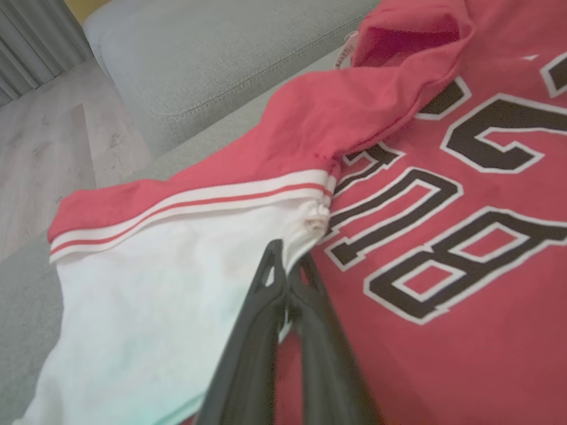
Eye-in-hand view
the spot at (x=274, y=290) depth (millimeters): 84
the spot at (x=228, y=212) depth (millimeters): 132
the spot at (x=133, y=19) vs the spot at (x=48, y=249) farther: spot at (x=133, y=19)
